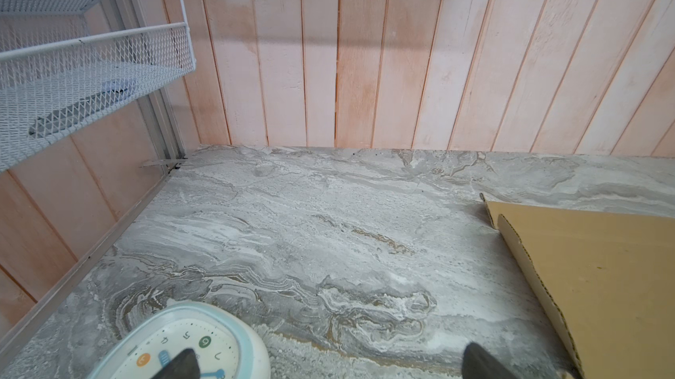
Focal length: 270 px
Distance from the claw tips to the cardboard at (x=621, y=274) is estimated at 13.3 inches.
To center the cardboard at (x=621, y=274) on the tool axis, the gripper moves 11.5 inches right and 3.4 inches down.
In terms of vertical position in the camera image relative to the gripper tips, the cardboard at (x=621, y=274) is further up.
